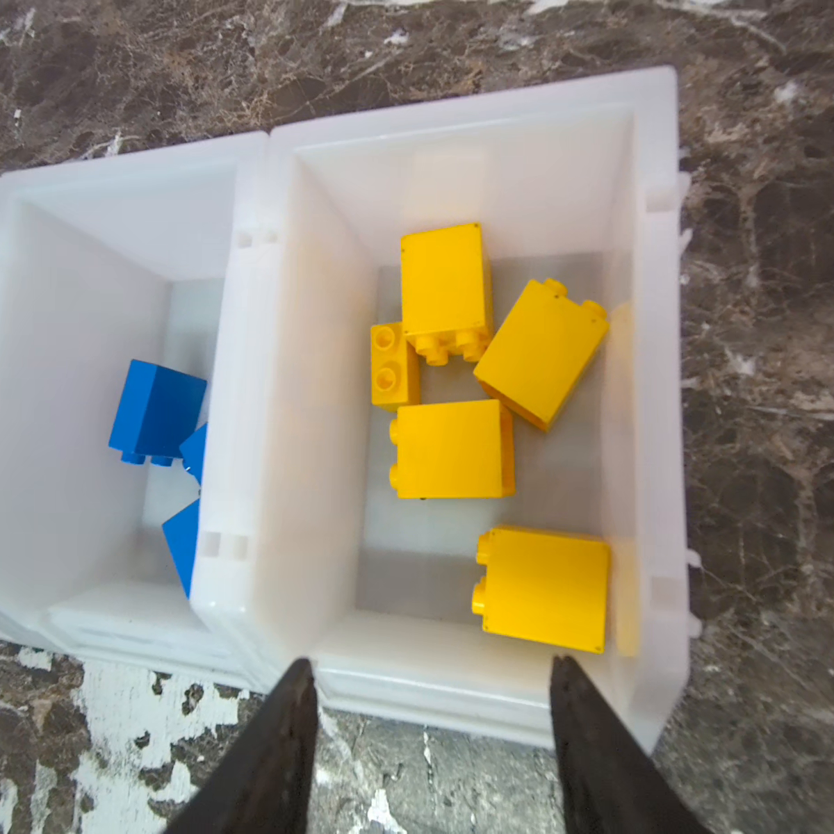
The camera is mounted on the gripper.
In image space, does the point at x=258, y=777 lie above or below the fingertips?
Below.

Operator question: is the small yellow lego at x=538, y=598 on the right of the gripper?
Yep.

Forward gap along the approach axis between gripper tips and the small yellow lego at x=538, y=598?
0.050 m.

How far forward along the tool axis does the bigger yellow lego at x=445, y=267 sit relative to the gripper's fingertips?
0.121 m.

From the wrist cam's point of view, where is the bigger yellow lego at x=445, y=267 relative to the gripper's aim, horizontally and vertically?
0.008 m right, then 0.055 m up.

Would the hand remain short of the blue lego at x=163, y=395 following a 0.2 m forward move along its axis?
Nope.

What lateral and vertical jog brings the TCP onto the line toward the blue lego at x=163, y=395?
0.118 m left, then 0.000 m up.

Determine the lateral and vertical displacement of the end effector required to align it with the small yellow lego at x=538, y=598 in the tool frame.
0.037 m right, then 0.031 m down.

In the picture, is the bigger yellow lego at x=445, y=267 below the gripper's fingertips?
Nope.

